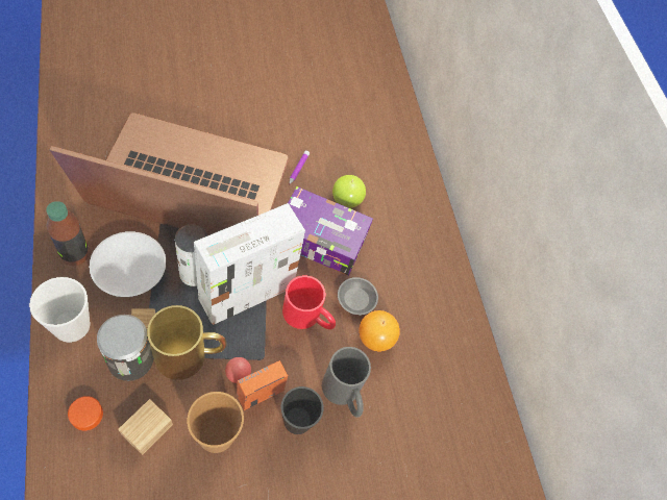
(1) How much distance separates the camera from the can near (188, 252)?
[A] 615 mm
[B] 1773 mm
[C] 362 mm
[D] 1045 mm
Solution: D
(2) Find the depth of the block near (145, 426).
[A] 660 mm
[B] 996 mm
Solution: B
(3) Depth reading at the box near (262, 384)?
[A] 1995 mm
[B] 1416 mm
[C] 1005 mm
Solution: C
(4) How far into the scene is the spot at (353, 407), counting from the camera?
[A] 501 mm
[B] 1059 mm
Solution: B
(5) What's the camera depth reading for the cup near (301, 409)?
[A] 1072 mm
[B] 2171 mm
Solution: A
